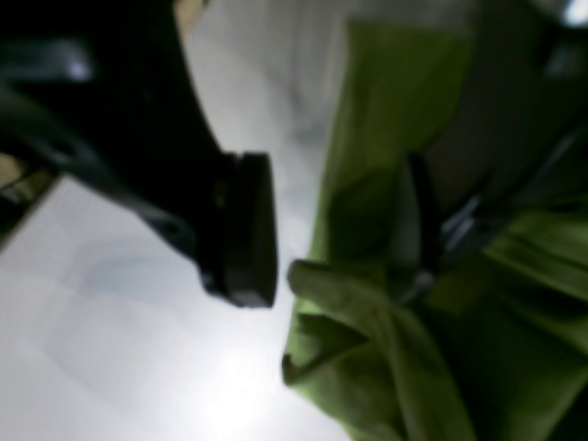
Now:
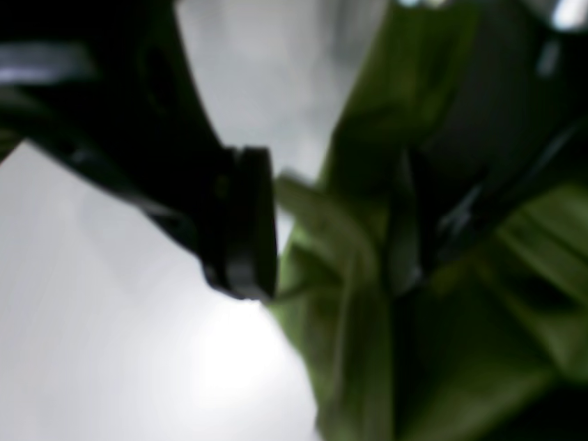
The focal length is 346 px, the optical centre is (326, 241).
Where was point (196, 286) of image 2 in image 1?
[203, 380]
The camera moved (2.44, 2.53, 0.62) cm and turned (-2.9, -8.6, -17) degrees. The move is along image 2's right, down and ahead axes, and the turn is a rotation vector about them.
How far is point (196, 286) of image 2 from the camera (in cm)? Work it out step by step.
In image 1: (203, 380)
Lens distortion: too large to triangulate
Estimated depth ≈ 24.6 cm
